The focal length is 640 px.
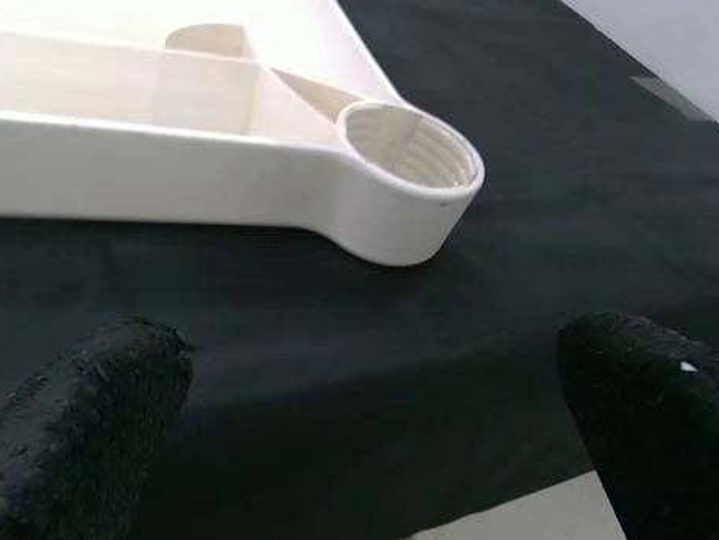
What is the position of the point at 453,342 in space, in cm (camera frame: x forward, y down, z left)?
(23.4, 2.7, -3.4)

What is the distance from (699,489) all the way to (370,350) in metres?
0.153

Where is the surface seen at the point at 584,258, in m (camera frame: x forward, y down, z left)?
(0.306, -0.005, -0.105)

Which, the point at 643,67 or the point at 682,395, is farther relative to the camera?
the point at 643,67

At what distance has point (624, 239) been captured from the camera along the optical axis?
1.098 feet

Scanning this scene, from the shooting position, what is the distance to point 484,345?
239 mm

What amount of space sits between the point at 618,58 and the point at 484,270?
1.306 ft

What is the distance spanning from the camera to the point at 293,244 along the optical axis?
242 millimetres

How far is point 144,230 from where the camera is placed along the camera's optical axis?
0.723ft

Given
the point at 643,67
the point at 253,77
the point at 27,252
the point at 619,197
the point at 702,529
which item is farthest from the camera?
the point at 643,67

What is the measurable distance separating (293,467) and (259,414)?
2.9cm

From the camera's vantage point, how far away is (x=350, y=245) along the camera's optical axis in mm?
245

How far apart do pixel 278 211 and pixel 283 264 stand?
0.020 meters

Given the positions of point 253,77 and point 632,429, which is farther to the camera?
point 253,77

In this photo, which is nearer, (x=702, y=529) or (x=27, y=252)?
(x=702, y=529)

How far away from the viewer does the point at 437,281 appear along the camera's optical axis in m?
0.254

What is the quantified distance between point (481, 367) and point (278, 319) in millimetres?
79

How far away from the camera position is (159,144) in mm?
200

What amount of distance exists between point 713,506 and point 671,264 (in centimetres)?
29.3

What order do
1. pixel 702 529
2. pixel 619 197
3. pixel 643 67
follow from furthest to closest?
pixel 643 67 > pixel 619 197 > pixel 702 529

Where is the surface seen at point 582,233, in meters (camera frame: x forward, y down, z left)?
(0.324, -0.018, -0.110)

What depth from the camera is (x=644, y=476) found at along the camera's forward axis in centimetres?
7.9

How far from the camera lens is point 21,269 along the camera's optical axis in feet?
0.622
